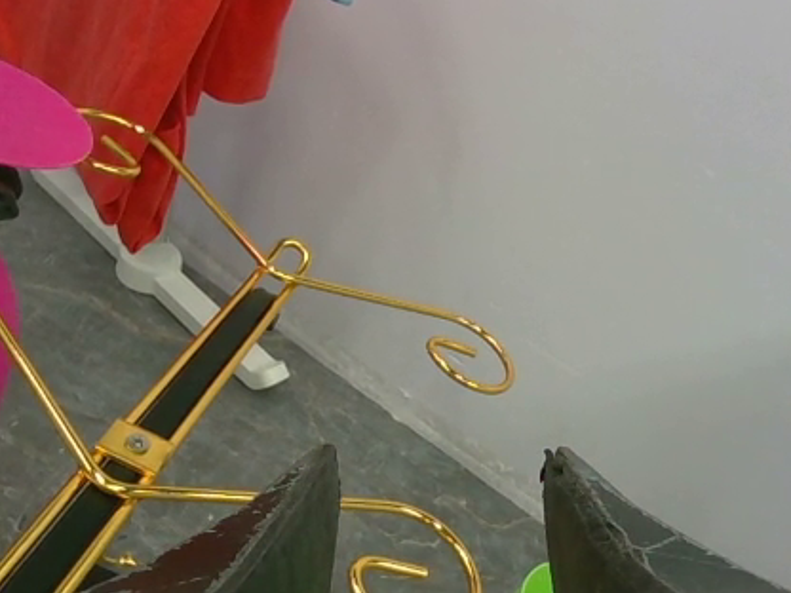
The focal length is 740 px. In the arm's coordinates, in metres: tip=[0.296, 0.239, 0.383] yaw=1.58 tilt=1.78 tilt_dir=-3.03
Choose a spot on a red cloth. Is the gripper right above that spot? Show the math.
Red cloth: pixel (141, 18)
Spot straight below the gripper: below the picture
Offset right in the picture ≈ -0.160 m
Offset up in the picture ≈ 0.351 m
Picture right, in the arm's axes = (cos(yaw), sin(yaw)) = (cos(1.58), sin(1.58)) = (-0.009, 1.000)
Picture up, in the arm's axes = (-sin(yaw), cos(yaw)) = (-1.000, -0.009)
Move = offset right × picture right + offset up × picture up = -0.160 × (-0.009, 1.000) + 0.351 × (-1.000, -0.009) = (-0.350, -0.163) m
Target = tip + move = (0.296, 0.239) + (-0.350, -0.163) = (-0.054, 0.076) m
Distance to move = √((-0.350)² + (-0.163)²) = 0.386 m
Lined up (within 0.02 m)? 0.386 ≥ 0.02, so no
